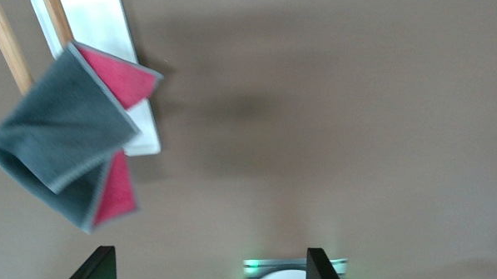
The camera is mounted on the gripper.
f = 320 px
alignment move for the cloth at pixel (64, 137)? Give it in inches. Digits only. Count right and up as positive.
Answer: (-6.1, 1.7)
distance camera the cloth at pixel (64, 137)
Give it in inches. Digits only.
Answer: 12.4
